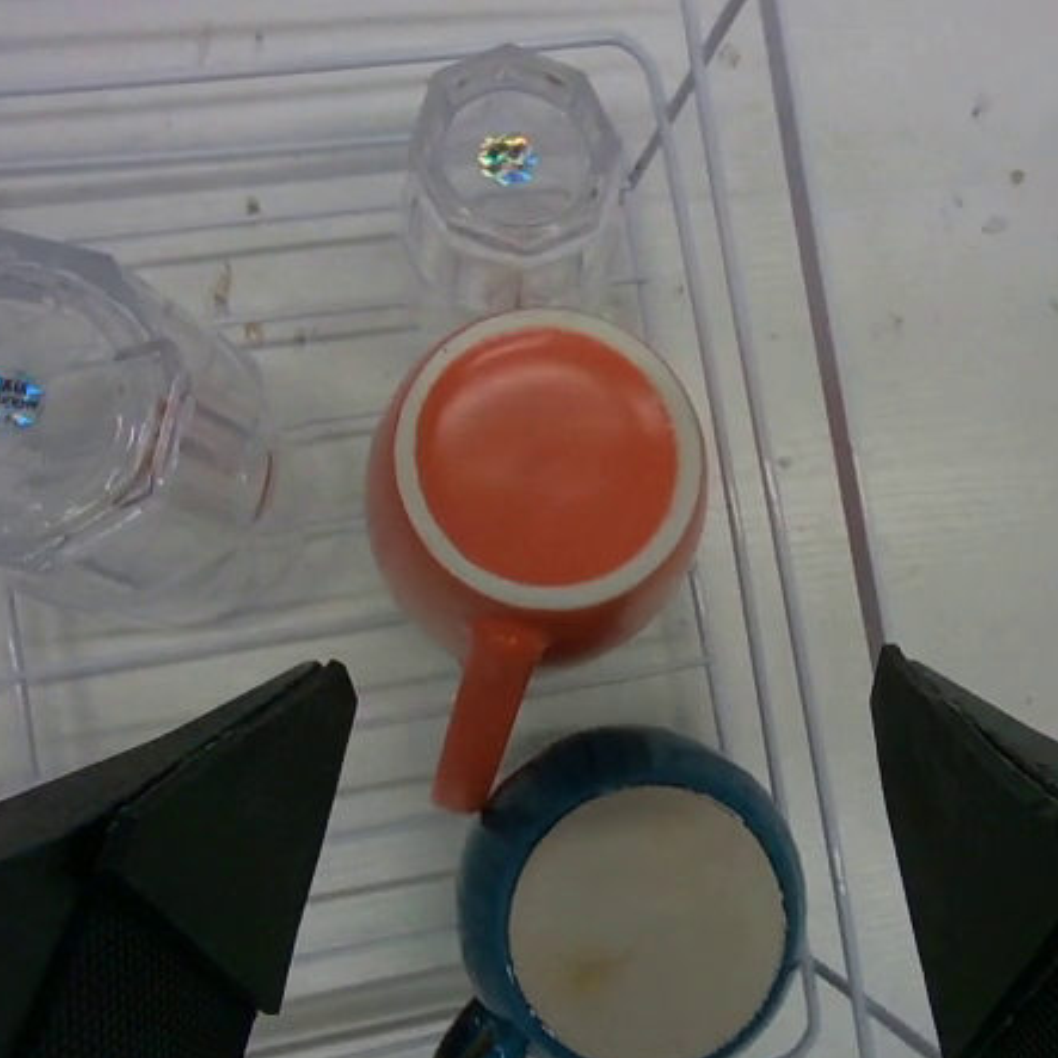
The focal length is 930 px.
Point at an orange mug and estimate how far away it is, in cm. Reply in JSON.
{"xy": [538, 457], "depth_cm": 17.2}
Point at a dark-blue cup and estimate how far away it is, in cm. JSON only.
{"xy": [629, 875], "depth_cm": 20.8}
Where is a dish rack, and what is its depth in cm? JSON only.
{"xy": [259, 218], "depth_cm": 28.7}
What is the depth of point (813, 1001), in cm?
29.9
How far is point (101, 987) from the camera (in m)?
0.086
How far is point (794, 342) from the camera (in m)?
0.310
